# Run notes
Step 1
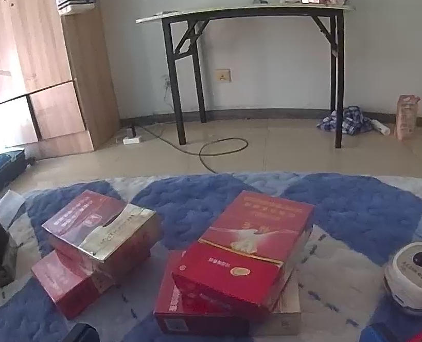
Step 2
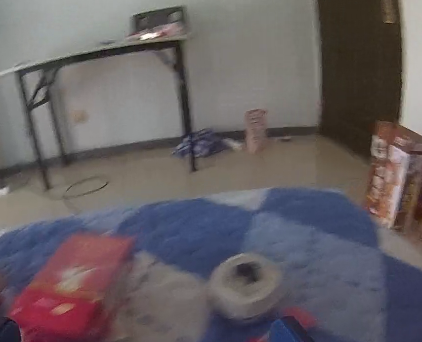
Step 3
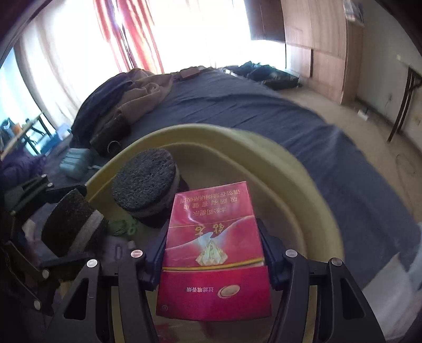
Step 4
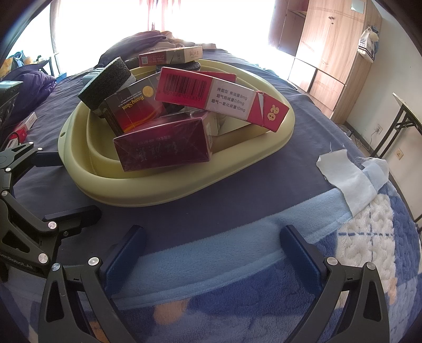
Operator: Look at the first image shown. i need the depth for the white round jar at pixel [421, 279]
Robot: Its depth is about 16.0 centimetres.
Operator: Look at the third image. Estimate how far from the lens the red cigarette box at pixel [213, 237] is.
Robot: Somewhere near 9.0 centimetres.
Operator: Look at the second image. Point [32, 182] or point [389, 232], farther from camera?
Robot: That would be point [32, 182].
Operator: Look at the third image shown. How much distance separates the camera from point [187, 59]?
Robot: That's 144.3 centimetres.
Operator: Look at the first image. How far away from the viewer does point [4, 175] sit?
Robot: It's about 181.7 centimetres away.
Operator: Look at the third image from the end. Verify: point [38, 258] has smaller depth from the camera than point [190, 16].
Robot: Yep
